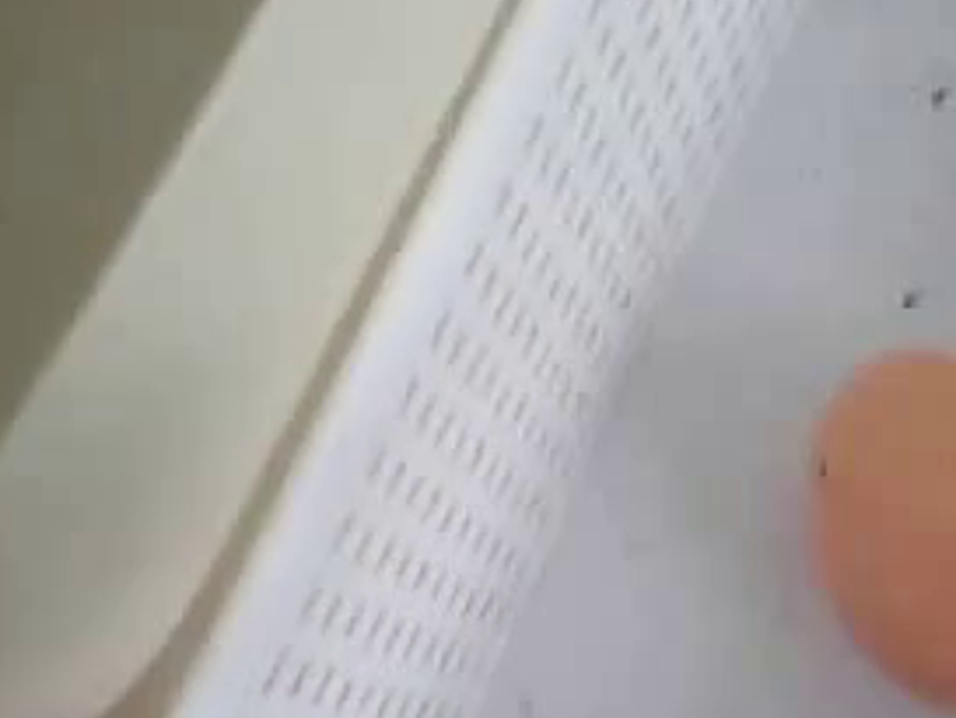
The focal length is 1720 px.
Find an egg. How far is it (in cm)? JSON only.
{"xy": [950, 530], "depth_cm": 28.1}
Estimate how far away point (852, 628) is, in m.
0.281
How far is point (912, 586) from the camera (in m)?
0.280
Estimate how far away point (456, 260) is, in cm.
22.0
